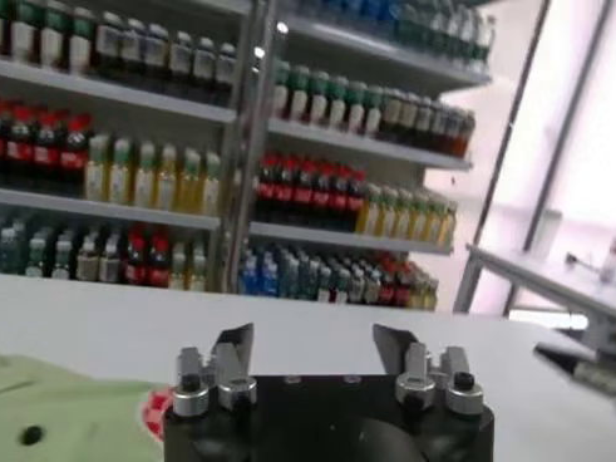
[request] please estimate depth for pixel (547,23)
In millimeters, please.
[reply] 2299 mm
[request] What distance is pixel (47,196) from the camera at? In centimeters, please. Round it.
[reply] 119 cm
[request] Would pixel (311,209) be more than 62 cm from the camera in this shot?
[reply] yes
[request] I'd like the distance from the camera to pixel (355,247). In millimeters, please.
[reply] 1862 mm
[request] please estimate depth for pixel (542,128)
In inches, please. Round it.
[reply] 99 in
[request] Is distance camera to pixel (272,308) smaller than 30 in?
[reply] yes
